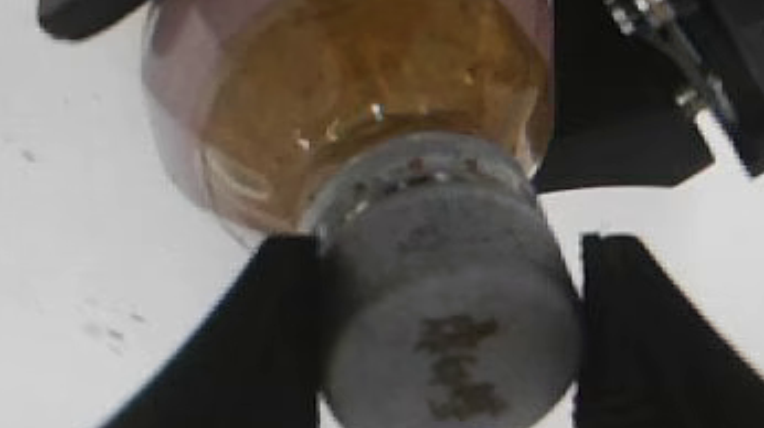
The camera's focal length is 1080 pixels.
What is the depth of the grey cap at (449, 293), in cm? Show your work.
Real size ≈ 2.5 cm
Endpoints: (329, 306), (571, 281)
Size in the image = √((571 − 329)² + (306 − 281)²) = 243 px
Distance = focal length × real size ÷ size in the image = 1080 × 2.5 ÷ 243 = 11.1 cm
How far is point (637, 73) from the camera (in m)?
0.19
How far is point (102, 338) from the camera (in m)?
0.36
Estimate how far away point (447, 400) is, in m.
0.11
